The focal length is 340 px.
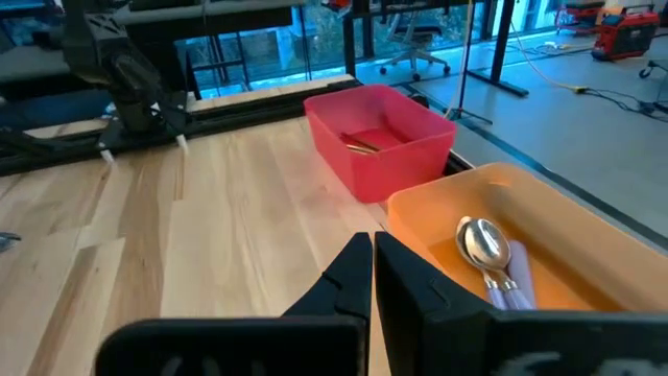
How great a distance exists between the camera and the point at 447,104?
2.771m

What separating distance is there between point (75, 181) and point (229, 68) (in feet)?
10.388

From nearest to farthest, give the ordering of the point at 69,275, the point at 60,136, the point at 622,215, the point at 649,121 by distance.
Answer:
the point at 69,275 < the point at 60,136 < the point at 622,215 < the point at 649,121

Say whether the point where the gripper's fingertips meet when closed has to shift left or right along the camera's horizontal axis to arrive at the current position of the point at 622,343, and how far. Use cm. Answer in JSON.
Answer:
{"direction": "right", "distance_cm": 1.9}

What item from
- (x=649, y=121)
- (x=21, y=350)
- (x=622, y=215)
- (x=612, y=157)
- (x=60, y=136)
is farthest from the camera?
(x=649, y=121)

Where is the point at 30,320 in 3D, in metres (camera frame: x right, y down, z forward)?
(-0.256, 0.109, 0.278)

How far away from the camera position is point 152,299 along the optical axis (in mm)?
288

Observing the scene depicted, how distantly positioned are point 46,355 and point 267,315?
16.5 cm

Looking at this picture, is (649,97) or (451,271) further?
(649,97)

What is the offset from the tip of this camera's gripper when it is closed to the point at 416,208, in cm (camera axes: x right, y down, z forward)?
(5.7, -0.1, 19.0)

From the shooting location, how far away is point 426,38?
10.823ft

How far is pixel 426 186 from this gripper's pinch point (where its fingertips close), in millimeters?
195

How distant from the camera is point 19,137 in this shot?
0.472m

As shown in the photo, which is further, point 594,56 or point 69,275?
point 594,56

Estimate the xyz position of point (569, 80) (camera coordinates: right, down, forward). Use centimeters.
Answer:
(204.8, -96.3, 300.0)

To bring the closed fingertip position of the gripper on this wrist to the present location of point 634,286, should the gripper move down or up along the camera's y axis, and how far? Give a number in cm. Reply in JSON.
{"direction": "down", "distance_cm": 4.7}

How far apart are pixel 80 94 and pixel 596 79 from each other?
370.1cm

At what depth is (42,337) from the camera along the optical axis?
10.40 inches

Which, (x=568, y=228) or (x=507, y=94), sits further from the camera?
(x=507, y=94)

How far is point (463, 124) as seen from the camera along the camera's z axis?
8.106 feet

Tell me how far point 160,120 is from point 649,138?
274.8 centimetres

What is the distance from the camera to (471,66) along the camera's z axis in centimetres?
337.2

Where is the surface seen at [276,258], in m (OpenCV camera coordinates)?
(-0.061, 0.066, 0.320)

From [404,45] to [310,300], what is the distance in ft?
11.819

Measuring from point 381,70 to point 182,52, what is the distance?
111.99 inches

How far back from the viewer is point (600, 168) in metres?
1.879

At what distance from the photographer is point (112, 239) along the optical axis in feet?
1.166
